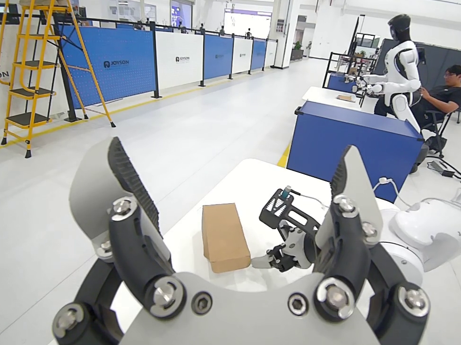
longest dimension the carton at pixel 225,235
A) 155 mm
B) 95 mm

A

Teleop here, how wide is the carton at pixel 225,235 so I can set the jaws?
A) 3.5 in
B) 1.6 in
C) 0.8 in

A

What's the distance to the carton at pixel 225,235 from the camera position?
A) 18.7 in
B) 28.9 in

A

